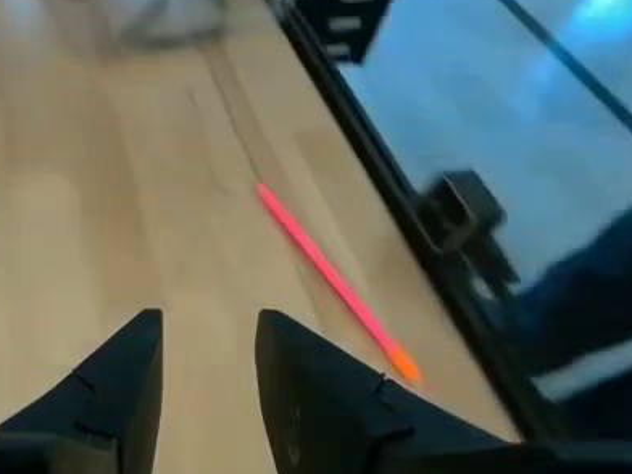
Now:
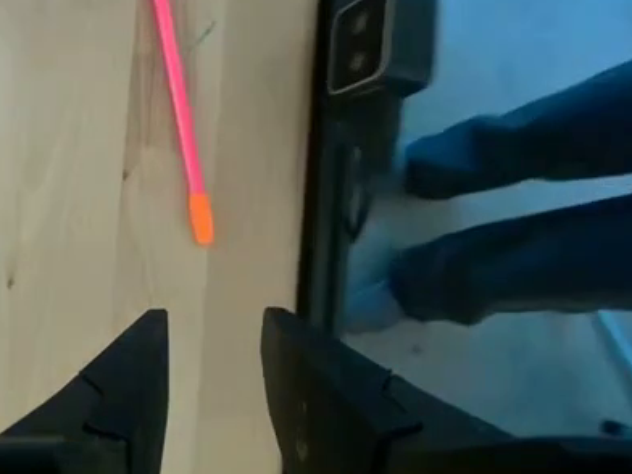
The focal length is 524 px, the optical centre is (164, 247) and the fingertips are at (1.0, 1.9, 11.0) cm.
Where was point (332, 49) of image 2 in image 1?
[421, 227]
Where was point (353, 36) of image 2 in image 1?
[436, 212]
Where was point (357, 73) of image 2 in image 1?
[451, 228]
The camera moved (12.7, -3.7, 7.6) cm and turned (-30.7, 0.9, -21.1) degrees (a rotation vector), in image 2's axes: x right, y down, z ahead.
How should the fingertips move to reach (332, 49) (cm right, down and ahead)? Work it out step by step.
In image 1: (421, 227)
Lens distortion: small
Corrected for the turn = (421, 227) rotated by (30.7, -0.9, 21.1) degrees = (487, 33)
Disparity in x = 487 - 332 = 155 px
Pixels from centre = 487 - 164 = 323 px
Depth = (focal length * move right - pixels from centre * move ahead) / disparity = (524 * 12.7 - 323 * 7.6) / 155 = (6654.8 - 2454.8) / 155 = 4200 / 155 = 27.1 cm
Right of the camera = (x - centre x) * depth / focal length = (332 - 164) * 27.1 / 524 = 8.7 cm
Down from the camera = (y - centre y) * depth / focal length = (49 - 247) * 27.1 / 524 = -10.2 cm
Offset = (right, down, depth) - fingertips = (8.7, -10.2, 27.1) - (1.0, 1.9, 11.0) = (7.7, -12.1, 16.1) cm
Between the fingers? no
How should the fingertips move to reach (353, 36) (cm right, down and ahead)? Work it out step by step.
In image 1: (436, 212)
Lens distortion: small
Corrected for the turn = (436, 212) rotated by (30.7, -0.9, 21.1) degrees = (513, 23)
Disparity in x = 513 - 353 = 160 px
Pixels from centre = 513 - 164 = 349 px
Depth = (focal length * move right - pixels from centre * move ahead) / disparity = (524 * 12.7 - 349 * 7.6) / 160 = (6654.8 - 2652.4) / 160 = 4002.4 / 160 = 25.0 cm
Right of the camera ~ 9.1 cm
Down from the camera ~ -10.2 cm
Offset = (right, down, depth) - fingertips = (9.1, -10.2, 25.0) - (1.0, 1.9, 11.0) = (8.1, -12.1, 14.0) cm
Between the fingers? no
